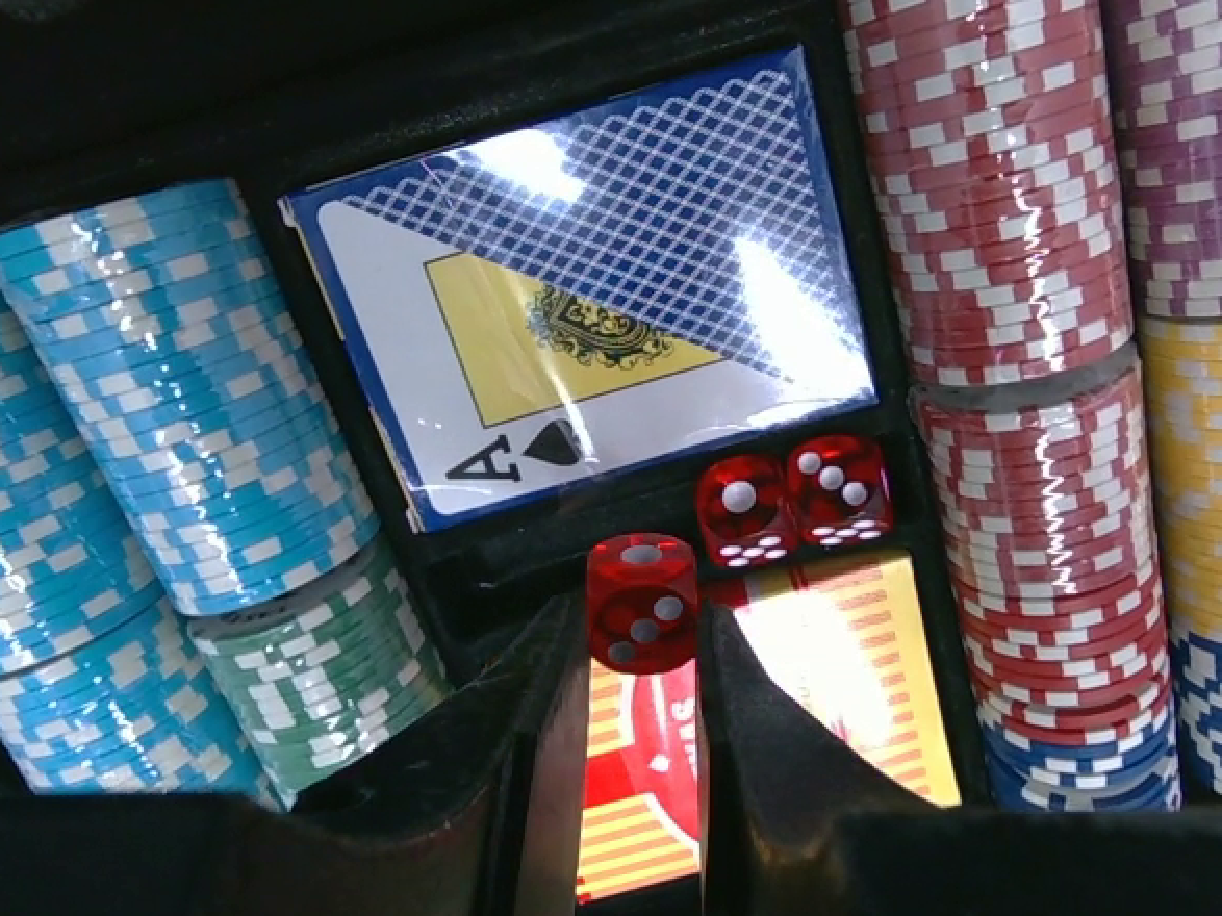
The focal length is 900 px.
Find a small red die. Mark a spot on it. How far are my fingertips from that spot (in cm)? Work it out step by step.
Where the fingertips would meet: at (642, 617), depth ~ 14.8 cm
Small red die: at (839, 498), depth ~ 17.1 cm
Forward = object depth - fingertip depth = 17.1 - 14.8 = 2.3 cm
Right of the fingertips ~ 3.6 cm
Down from the fingertips ~ -1.9 cm
Straight-line distance = sqrt(forward**2 + right**2 + down**2) = sqrt(2.3**2 + 3.6**2 + (-1.9)**2) = 4.7 cm
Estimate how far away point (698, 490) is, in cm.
17.5
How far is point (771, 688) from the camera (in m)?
0.103
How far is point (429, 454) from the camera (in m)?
0.166
